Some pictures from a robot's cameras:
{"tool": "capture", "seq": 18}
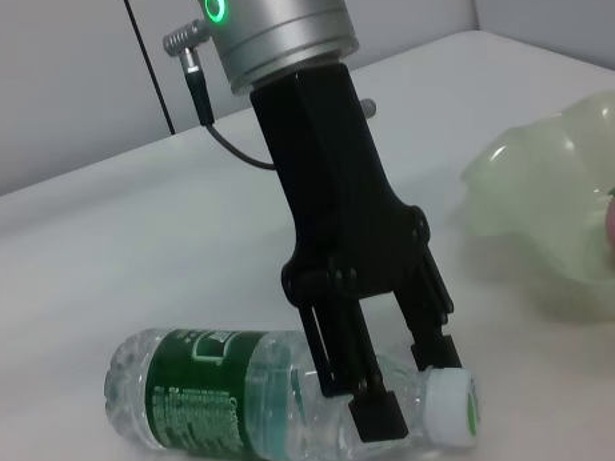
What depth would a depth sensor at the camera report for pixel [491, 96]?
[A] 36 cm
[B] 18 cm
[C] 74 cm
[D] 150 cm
[C]
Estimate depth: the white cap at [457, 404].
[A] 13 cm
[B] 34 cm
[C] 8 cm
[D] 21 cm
[B]
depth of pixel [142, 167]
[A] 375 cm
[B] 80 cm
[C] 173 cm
[B]
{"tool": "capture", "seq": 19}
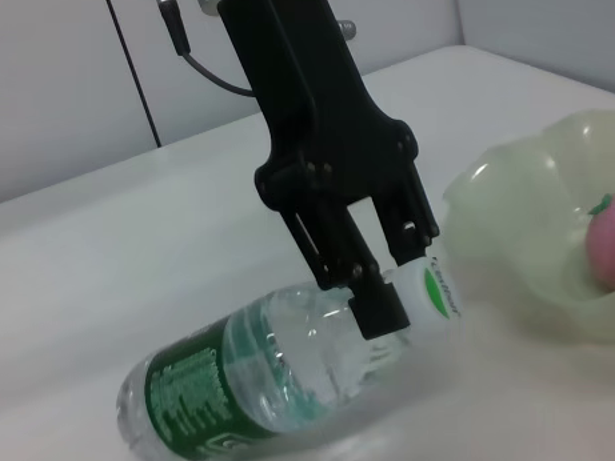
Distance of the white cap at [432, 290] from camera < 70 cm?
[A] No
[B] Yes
[B]
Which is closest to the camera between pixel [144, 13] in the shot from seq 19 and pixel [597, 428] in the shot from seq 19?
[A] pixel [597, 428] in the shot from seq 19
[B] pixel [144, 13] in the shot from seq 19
[A]
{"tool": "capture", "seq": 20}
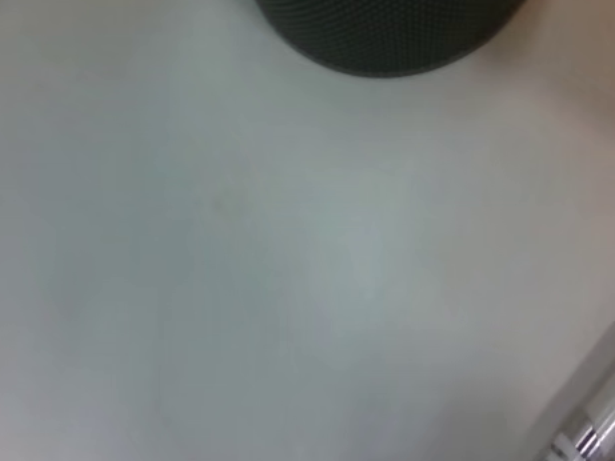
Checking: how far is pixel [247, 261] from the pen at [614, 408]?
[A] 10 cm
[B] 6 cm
[A]
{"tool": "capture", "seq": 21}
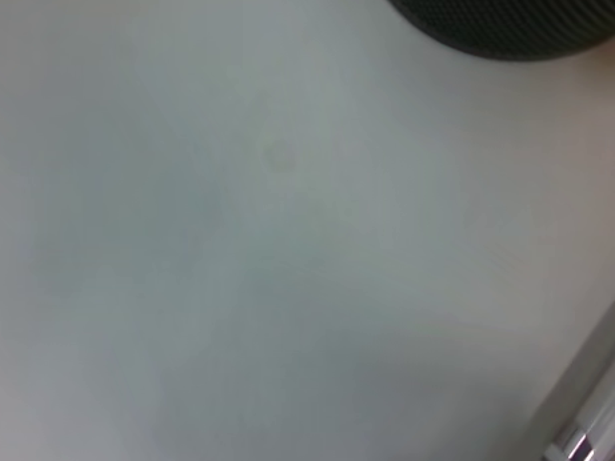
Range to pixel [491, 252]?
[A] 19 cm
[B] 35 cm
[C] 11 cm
[A]
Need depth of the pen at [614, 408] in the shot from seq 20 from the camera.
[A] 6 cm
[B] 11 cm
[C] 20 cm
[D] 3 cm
[C]
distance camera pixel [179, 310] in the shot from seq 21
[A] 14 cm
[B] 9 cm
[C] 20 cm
[C]
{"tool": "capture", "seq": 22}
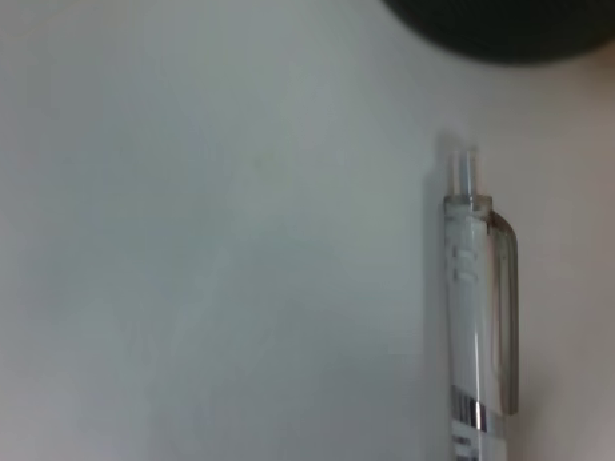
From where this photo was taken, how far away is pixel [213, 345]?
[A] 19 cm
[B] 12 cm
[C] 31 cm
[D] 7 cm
[A]
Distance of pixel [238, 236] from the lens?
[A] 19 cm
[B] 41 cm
[A]
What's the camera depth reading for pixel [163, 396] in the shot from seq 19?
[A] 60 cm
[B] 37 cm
[B]
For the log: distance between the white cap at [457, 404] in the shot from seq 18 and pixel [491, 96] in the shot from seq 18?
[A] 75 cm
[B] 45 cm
[B]
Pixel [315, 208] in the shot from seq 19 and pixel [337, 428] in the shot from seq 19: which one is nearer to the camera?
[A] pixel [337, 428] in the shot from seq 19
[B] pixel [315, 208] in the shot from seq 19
[B]
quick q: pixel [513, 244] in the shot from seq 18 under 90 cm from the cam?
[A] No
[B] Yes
[B]
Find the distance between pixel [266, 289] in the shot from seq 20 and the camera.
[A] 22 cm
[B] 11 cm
[A]
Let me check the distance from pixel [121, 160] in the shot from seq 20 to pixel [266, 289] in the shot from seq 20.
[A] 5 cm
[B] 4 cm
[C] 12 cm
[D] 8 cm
[A]
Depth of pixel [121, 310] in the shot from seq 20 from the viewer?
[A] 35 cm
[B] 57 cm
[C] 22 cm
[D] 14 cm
[C]
